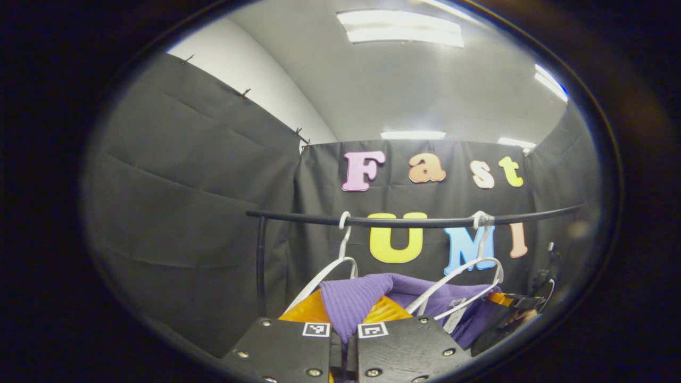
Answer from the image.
how far away is the black rail near <415, 223> from pixel <310, 207>
In millimetres, please. Roughly is fine. Use a full sentence.
The segment joining pixel <310, 207> and the black rail near <415, 223> has a length of 937 mm.

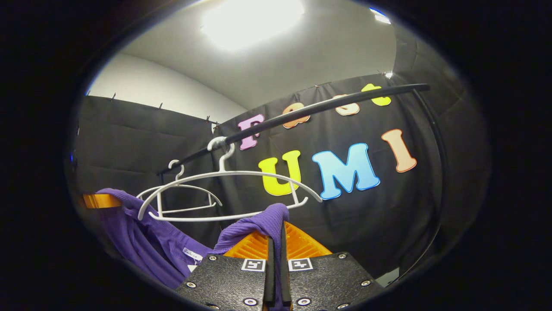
how far away is pixel <350, 190> from pixel <358, 157>
In millimetres, please. Roughly is fine. Use a full sentence.
The segment joining pixel <358, 157> and pixel <350, 190> has a length of 221 mm.

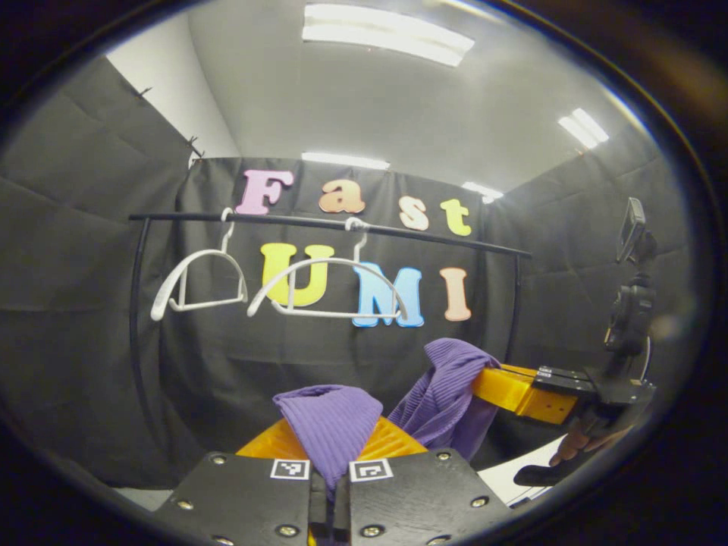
how far away is pixel <453, 249> from pixel <327, 130>
In millimetres, please. Roughly is fine. Use a full sentence.
The segment joining pixel <327, 130> and pixel <453, 249> has a length of 2158 mm.

